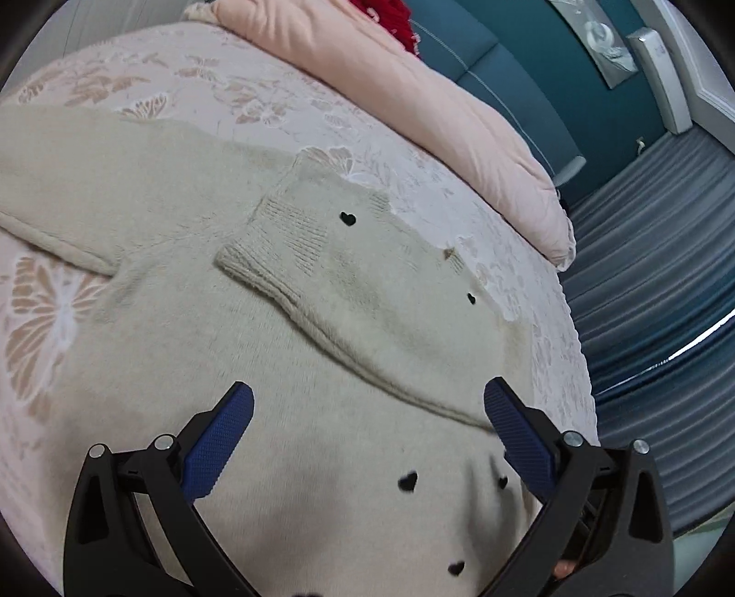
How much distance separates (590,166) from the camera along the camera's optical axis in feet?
4.676

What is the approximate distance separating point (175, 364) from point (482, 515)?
0.316m

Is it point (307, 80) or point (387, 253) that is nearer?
point (387, 253)

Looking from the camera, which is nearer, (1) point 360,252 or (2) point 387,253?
(1) point 360,252

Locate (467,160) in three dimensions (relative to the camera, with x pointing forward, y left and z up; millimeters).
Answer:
(711, -292, 399)

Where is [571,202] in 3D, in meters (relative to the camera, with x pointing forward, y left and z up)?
(1.725, -1.635, 0.764)

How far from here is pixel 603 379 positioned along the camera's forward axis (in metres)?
1.083

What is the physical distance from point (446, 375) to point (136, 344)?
11.20 inches

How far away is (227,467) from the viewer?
0.124 m

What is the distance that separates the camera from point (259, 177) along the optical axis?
0.256m

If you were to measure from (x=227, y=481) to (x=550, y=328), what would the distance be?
877 mm

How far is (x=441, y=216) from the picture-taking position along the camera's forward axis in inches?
20.03

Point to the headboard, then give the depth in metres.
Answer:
(507, 80), 1.070 metres

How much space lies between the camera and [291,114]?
357mm

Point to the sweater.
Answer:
(299,459)

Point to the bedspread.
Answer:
[55, 321]

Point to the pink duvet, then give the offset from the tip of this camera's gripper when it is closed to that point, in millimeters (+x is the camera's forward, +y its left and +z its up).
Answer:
[413, 82], offset (409, -115, 563)

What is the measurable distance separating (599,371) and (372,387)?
1602 mm

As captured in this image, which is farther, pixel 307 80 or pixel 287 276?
pixel 307 80

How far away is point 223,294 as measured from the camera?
6.85 inches

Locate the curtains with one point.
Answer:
[665, 275]

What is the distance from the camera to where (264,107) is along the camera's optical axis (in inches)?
12.73
